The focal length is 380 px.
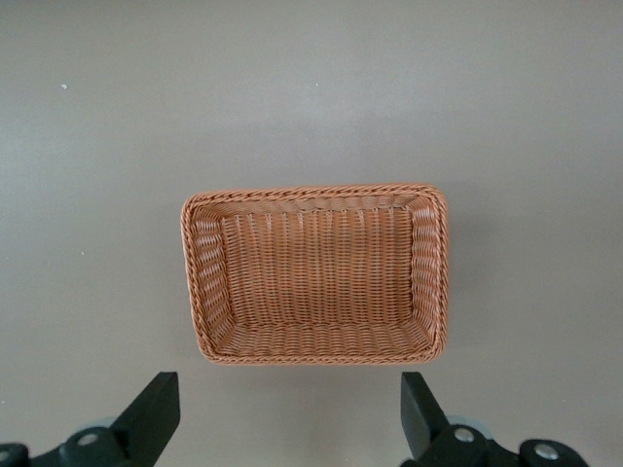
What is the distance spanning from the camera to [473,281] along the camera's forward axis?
537 mm

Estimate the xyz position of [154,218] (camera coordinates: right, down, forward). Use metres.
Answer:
(-0.236, -0.028, 0.553)

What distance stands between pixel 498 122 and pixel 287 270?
353mm

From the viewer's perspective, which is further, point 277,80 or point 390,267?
point 390,267

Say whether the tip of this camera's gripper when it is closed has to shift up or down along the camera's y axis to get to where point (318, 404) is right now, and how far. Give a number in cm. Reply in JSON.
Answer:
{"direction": "down", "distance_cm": 19.9}

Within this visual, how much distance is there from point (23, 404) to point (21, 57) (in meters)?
0.547

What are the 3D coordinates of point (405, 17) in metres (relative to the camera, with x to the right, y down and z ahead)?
(0.117, -0.282, 0.480)

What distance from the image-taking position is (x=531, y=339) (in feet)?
1.792

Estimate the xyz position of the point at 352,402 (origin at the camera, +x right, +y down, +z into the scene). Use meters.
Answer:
(0.060, 0.256, 0.584)

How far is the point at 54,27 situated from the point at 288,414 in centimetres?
65.6

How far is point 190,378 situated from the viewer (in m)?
0.597

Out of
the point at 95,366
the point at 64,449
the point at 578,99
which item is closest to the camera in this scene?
the point at 64,449

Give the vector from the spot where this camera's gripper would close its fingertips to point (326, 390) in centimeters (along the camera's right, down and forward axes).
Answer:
(2.9, 17.5, 41.9)

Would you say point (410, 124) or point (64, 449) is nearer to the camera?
point (64, 449)

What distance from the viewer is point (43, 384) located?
619 millimetres

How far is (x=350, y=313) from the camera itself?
0.559 m

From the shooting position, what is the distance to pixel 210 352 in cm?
52.7

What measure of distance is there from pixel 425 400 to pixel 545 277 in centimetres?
49.7

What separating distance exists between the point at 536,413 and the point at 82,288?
0.722 metres

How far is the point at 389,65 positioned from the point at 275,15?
0.163 m

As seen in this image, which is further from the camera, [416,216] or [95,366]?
[95,366]

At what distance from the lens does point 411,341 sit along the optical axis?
525 millimetres

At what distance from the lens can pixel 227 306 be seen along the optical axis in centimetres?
56.4

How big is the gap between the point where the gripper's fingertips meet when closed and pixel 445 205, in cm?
36.1

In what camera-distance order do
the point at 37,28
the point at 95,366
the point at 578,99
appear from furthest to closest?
the point at 95,366
the point at 37,28
the point at 578,99

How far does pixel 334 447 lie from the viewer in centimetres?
60.0

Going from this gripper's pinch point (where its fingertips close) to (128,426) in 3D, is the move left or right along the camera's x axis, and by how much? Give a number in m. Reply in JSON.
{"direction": "left", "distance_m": 0.047}
